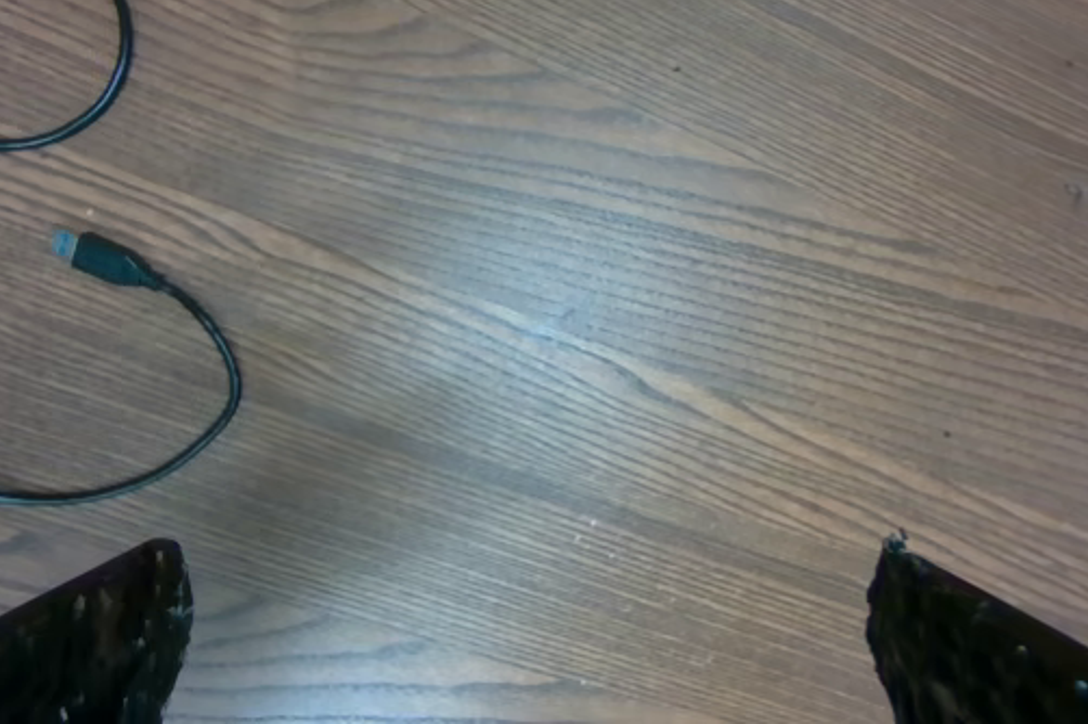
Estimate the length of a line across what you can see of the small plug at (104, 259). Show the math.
True span ≈ 4.7 cm
Edge pixels: (55, 239), (163, 284)
Apparent span = √((163 − 55)² + (284 − 239)²) = 117 px
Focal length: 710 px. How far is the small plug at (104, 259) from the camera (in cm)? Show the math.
Depth = focal length × true span / apparent span = 710 × 4.7 / 117 = 28.5 cm
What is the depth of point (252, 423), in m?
0.321
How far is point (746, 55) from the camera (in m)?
0.374
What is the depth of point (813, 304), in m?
0.381
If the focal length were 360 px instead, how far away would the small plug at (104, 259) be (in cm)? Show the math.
Depth = focal length × true span / apparent span = 360 × 4.7 / 117 = 14.5 cm
